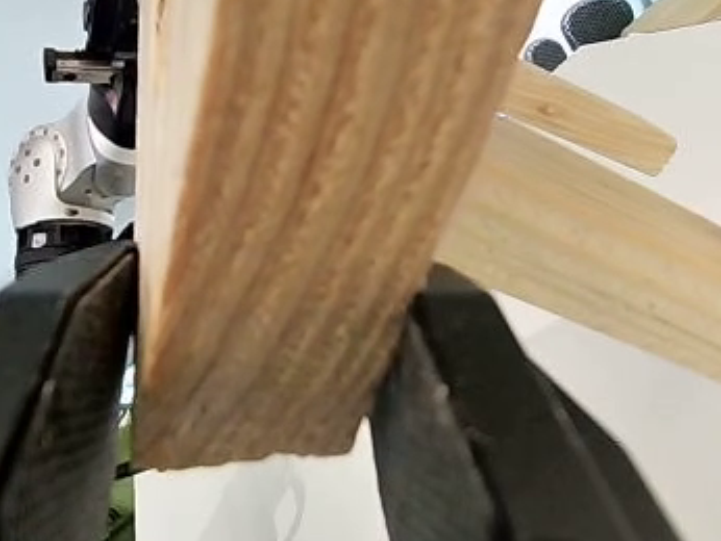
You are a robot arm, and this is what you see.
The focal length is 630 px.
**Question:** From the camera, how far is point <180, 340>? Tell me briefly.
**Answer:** Looks like 72 mm.

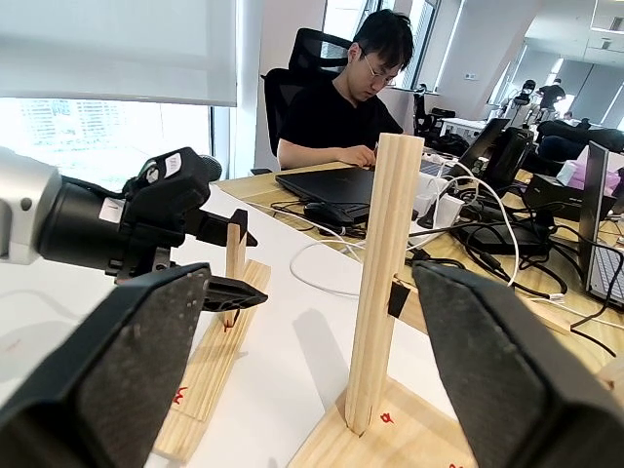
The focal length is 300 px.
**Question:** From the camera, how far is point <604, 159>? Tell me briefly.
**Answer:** Looks like 471 mm.

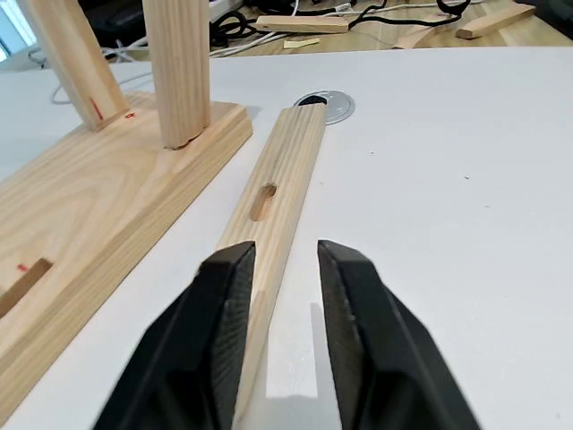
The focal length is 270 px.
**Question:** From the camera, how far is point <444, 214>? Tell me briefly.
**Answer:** Looks like 160 mm.

